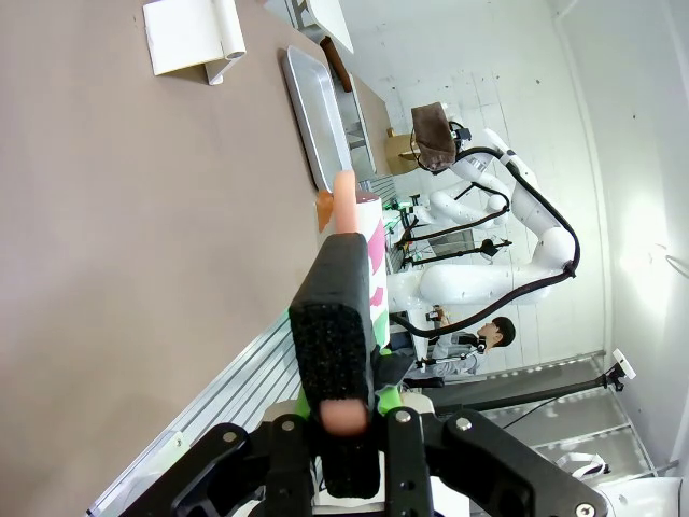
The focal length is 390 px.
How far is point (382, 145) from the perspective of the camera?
2588 mm

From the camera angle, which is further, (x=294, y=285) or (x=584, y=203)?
(x=584, y=203)

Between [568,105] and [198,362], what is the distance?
4254mm

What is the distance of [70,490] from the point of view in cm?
20.5

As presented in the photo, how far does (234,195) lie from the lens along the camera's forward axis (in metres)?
0.51

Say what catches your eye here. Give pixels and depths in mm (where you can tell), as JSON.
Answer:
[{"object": "pink-and-white bottle", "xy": [361, 231]}, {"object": "black sponge", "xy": [332, 349], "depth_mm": 99}]

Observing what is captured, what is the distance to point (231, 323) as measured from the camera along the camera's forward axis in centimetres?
46.4

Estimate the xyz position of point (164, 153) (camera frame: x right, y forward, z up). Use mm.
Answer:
(-206, 381, 138)

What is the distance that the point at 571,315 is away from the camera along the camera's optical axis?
4.08 meters

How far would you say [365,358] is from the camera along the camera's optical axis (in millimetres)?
100

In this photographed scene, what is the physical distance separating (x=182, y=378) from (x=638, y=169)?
3.43 m

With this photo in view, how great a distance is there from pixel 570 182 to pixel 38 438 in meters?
4.40

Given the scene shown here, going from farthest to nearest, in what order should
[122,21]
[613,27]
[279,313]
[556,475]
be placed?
[613,27] > [279,313] > [122,21] > [556,475]

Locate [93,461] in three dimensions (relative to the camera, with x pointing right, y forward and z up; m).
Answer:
(-0.203, 0.234, -0.143)

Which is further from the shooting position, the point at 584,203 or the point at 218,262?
the point at 584,203

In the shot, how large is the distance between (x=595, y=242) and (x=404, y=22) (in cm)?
316.5

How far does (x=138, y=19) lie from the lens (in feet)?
1.10

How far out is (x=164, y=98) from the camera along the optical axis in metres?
0.38
